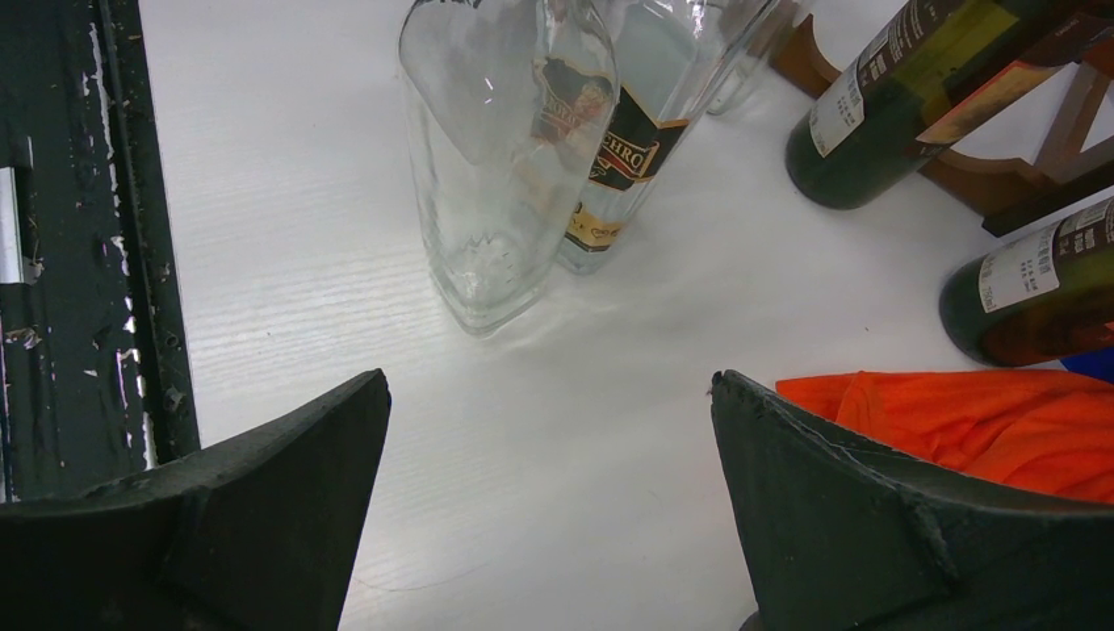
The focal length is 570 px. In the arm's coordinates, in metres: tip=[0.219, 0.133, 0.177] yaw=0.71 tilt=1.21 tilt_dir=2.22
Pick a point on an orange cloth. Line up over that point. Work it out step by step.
Orange cloth: at (1010, 426)
Where the gripper would land: (496, 444)
Offset right in the image ≈ 0.286 m
Offset up in the image ≈ 0.011 m
Image right, in the arm's axes = (cos(yaw), sin(yaw)) = (cos(0.71), sin(0.71)) = (0.758, 0.652)
Image up, in the arm's axes = (-sin(yaw), cos(yaw)) = (-0.652, 0.758)
Move = offset right × image right + offset up × image up = 0.286 × (0.758, 0.652) + 0.011 × (-0.652, 0.758) = (0.210, 0.195) m
Goal = tip + move = (0.219, 0.133) + (0.210, 0.195) = (0.429, 0.328) m
Length of the move = √(0.210² + 0.195²) = 0.287 m
Lined up to begin with (within 0.02 m)? 0.287 ≥ 0.02, so no
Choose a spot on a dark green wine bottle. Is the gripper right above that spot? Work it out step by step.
Dark green wine bottle: at (960, 53)
Where the gripper would land: (496, 444)
Offset right in the image ≈ 0.199 m
Offset up in the image ≈ 0.169 m
Image right, in the arm's axes = (cos(yaw), sin(yaw)) = (cos(0.71), sin(0.71)) = (0.758, 0.652)
Image up, in the arm's axes = (-sin(yaw), cos(yaw)) = (-0.652, 0.758)
Move = offset right × image right + offset up × image up = 0.199 × (0.758, 0.652) + 0.169 × (-0.652, 0.758) = (0.041, 0.258) m
Goal = tip + move = (0.219, 0.133) + (0.041, 0.258) = (0.260, 0.391) m
Length of the move = √(0.041² + 0.258²) = 0.261 m
Lined up (within 0.02 m)? 0.261 ≥ 0.02, so no
